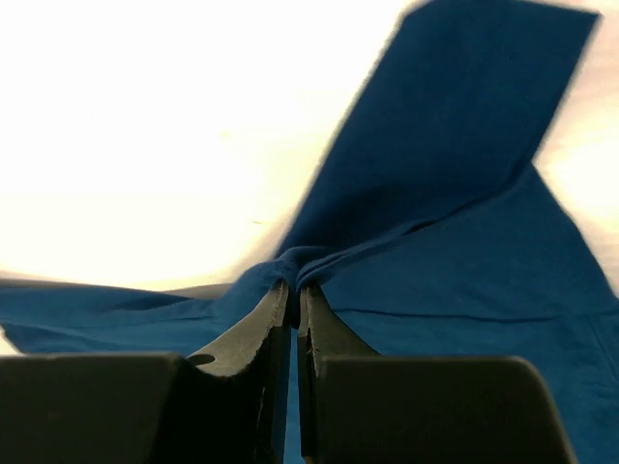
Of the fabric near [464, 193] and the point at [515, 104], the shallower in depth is the point at [515, 104].
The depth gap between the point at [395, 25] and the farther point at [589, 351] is 0.04 m.
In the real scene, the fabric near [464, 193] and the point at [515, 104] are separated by 0.04 m, point to point.
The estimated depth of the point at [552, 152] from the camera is 0.14 m.
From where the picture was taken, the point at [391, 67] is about 0.15 m away.
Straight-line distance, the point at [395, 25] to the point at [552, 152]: 0.08 m.
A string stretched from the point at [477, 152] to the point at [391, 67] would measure 0.05 m.
